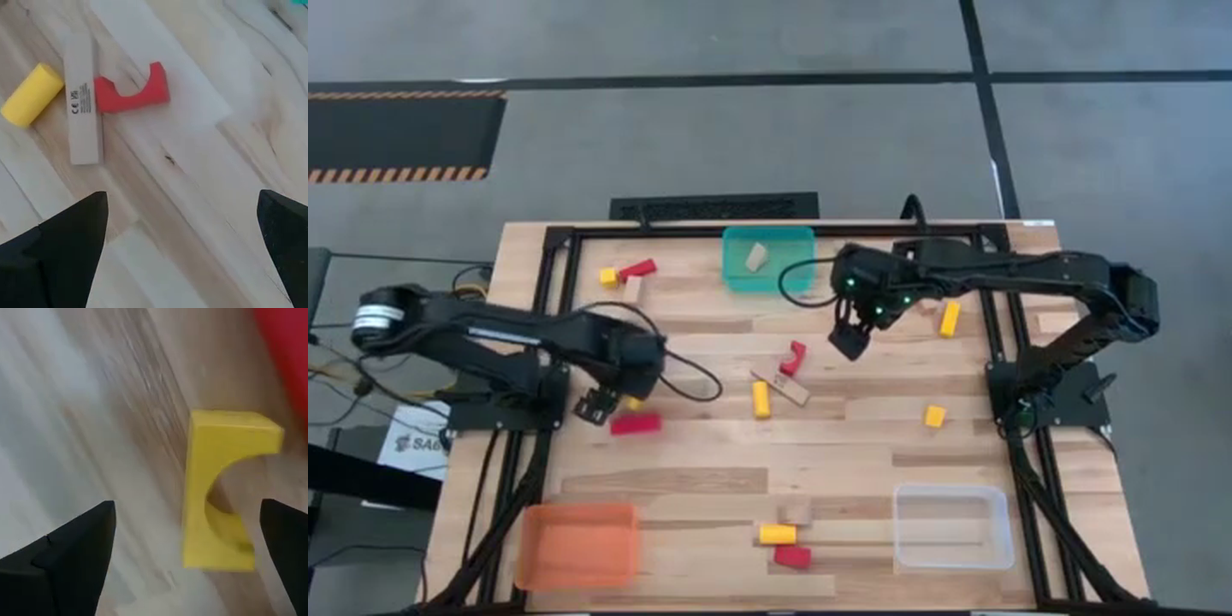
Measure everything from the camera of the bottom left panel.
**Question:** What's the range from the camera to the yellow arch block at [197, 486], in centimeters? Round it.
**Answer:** 10 cm

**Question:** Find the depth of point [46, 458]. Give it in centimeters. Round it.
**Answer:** 13 cm

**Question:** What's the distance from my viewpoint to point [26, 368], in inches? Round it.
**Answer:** 5 in

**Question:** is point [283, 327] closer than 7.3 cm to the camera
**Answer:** no

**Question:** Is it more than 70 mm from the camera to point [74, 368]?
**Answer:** yes

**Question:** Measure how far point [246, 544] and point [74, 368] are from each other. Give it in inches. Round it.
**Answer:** 4 in

